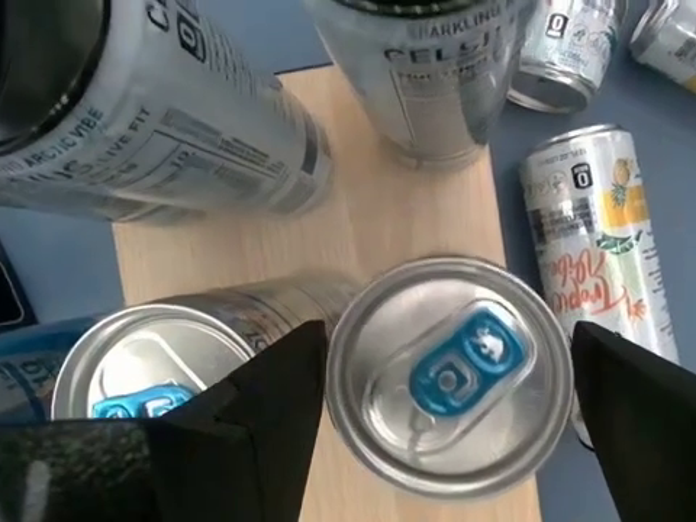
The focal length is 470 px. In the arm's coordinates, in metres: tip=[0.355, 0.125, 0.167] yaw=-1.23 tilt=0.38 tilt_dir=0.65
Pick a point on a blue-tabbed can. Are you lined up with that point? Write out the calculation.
Blue-tabbed can: at (447, 369)
Going straight down, the gripper lands at: (457, 340)
Offset right in the picture ≈ -0.001 m
Offset up in the picture ≈ -0.004 m
Picture right, in the arm's axes = (cos(yaw), sin(yaw)) = (cos(-1.23), sin(-1.23)) = (0.334, -0.942)
Picture up, in the arm's axes = (-sin(yaw), cos(yaw)) = (0.942, 0.334)
Move = offset right × picture right + offset up × picture up = -0.001 × (0.334, -0.942) + (-0.004) × (0.942, 0.334) = (-0.004, 0.000) m
Goal = tip + move = (0.355, 0.125) + (-0.004, 0.000) = (0.351, 0.125) m
Length of the move = √((-0.004)² + 0.000²) = 0.004 m
Lined up (within 0.02 m)? 0.004 < 0.02, so yes
